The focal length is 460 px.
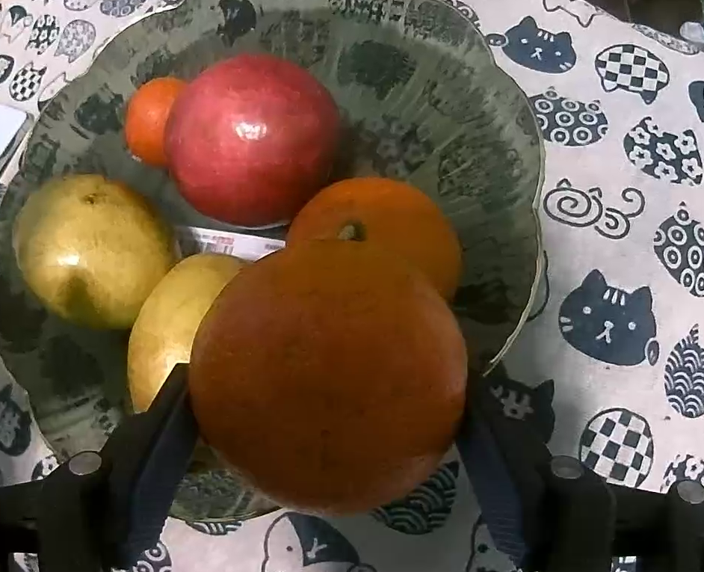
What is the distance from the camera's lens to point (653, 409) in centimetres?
14.7

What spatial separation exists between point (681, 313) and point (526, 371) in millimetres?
72

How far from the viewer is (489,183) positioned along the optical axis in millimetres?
171

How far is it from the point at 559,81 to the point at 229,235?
0.587 ft

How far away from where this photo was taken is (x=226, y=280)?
0.147m

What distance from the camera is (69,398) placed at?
0.173 meters

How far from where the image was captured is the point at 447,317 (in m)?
0.101

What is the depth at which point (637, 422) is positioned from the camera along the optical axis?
14.5 centimetres

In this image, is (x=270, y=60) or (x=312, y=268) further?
(x=270, y=60)

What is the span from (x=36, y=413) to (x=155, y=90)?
0.156 metres

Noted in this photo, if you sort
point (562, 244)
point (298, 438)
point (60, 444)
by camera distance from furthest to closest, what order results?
1. point (562, 244)
2. point (60, 444)
3. point (298, 438)

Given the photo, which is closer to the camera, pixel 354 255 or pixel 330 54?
pixel 354 255

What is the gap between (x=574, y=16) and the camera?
0.654ft

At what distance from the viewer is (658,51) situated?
0.178 m

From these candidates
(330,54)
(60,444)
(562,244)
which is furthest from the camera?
(330,54)

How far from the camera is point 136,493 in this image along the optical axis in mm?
66

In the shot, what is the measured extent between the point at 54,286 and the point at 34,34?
0.919 ft

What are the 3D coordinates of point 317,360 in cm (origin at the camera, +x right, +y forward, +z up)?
(-0.7, 8.7, -1.4)

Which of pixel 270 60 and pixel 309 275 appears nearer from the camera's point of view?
pixel 309 275

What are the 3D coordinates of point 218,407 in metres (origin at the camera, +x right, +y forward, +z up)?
(-0.027, 0.091, -0.025)

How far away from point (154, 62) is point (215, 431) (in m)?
0.241

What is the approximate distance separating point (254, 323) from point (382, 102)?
6.44 inches

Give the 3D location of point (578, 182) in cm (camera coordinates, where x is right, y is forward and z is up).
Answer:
(9.8, 17.8, 4.3)
